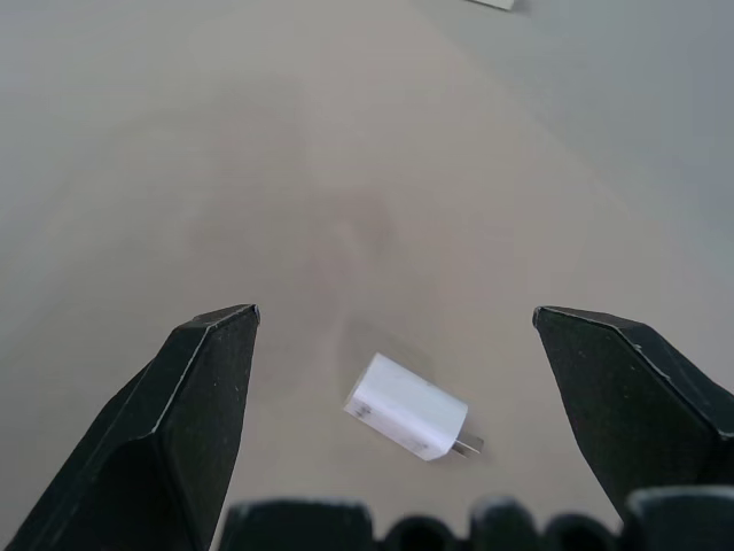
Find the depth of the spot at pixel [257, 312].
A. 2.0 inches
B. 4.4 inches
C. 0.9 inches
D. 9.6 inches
B
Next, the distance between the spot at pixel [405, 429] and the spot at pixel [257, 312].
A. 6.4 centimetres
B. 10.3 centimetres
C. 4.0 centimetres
B
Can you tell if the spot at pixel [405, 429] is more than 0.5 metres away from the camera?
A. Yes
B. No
B
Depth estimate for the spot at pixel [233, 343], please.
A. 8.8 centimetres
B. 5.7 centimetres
A
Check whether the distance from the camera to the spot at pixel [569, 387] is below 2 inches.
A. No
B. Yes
A
